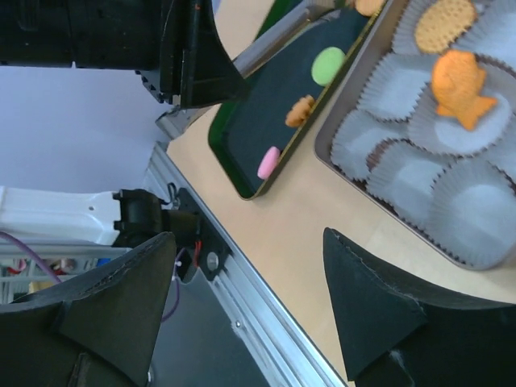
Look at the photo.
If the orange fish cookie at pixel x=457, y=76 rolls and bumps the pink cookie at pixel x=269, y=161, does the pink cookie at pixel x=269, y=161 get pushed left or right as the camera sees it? left
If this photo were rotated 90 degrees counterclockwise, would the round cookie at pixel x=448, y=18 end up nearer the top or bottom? top
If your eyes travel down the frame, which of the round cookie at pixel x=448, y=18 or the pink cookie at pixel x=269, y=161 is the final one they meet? the pink cookie
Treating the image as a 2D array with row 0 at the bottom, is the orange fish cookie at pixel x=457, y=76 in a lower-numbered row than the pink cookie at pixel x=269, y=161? no
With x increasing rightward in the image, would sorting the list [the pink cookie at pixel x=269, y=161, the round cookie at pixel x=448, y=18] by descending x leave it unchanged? no
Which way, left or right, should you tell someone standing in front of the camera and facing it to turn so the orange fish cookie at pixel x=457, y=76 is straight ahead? left
